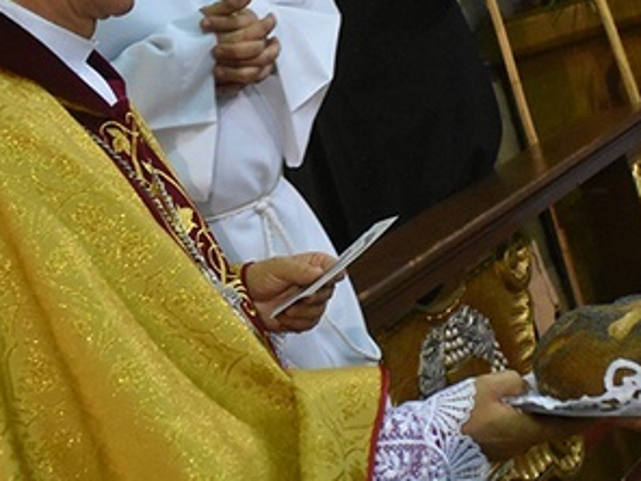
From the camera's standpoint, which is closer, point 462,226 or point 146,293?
point 146,293

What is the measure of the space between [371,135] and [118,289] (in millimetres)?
2828

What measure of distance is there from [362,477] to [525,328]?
8.69ft

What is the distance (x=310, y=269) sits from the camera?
2.43m

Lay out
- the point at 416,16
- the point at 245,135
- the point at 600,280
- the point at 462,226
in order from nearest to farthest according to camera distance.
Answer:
1. the point at 245,135
2. the point at 462,226
3. the point at 416,16
4. the point at 600,280

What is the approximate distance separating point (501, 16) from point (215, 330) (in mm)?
4440

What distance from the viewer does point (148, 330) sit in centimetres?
205

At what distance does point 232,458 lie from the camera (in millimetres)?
1982

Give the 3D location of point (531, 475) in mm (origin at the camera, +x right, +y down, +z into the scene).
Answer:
(598, 667, 4666)

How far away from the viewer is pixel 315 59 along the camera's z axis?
288cm

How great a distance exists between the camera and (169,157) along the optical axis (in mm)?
2761

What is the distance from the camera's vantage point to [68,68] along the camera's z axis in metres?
2.26

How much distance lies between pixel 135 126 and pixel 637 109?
319 cm

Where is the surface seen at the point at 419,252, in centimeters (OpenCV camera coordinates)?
(21, 3, 359)

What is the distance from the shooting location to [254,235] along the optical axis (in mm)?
2880

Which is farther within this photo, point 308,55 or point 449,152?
point 449,152

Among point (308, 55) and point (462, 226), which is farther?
point (462, 226)

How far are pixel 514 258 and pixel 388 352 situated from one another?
0.64 metres

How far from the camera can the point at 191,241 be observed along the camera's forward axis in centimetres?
236

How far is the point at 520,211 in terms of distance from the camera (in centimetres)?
420

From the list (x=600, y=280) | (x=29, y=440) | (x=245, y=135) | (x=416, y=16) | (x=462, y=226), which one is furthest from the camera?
(x=600, y=280)

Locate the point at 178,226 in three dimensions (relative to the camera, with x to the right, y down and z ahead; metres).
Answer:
(-0.20, -0.02, 2.34)

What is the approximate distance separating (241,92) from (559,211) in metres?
3.40
